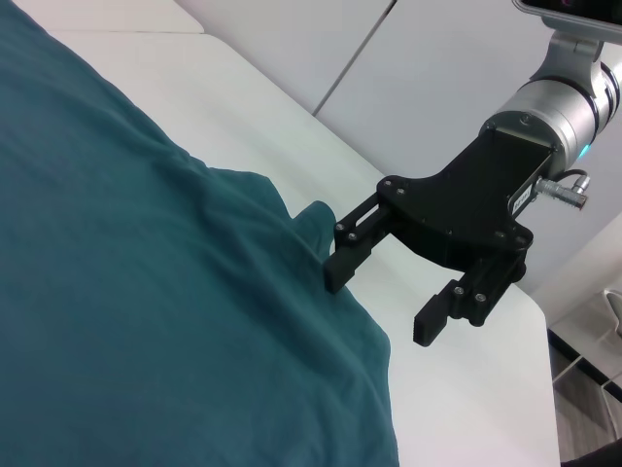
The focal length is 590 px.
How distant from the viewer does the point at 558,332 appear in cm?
220.2

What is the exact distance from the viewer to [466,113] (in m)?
0.75

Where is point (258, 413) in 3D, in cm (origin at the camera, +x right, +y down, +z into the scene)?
(-2.6, 9.7, 32.9)

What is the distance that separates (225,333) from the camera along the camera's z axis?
1.188ft

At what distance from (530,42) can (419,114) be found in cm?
15.2

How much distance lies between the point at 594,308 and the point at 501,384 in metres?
1.79

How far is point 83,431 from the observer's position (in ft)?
0.86

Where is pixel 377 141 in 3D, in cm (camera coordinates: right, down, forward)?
(9.9, -13.0, 80.0)

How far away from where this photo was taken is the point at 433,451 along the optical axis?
15.96 inches

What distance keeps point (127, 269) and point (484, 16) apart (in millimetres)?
550

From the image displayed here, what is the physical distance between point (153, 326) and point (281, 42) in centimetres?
57.1

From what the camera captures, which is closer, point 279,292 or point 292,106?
point 279,292

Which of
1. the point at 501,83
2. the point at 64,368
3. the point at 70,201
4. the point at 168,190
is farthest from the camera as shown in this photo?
the point at 501,83

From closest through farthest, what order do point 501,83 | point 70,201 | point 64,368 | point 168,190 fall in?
1. point 64,368
2. point 70,201
3. point 168,190
4. point 501,83

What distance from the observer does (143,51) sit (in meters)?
0.63

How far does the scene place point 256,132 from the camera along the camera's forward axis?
64.3cm

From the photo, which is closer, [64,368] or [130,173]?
[64,368]

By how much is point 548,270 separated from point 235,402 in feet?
1.88

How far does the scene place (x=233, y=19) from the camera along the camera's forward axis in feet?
2.68

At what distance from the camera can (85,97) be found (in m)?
0.46

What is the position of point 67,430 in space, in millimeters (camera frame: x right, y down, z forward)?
(-102, 83, 258)

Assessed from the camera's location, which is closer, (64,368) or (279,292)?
(64,368)

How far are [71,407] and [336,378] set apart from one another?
0.17 m
